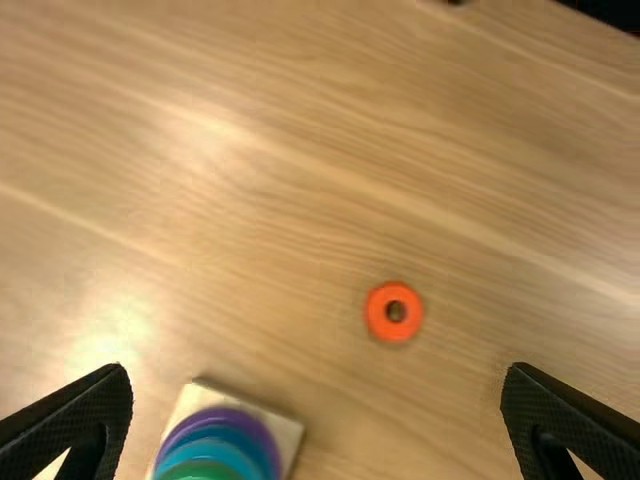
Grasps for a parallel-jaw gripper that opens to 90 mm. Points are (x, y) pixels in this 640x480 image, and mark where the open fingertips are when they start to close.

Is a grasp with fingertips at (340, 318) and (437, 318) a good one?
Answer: Yes

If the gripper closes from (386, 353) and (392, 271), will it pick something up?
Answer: Yes

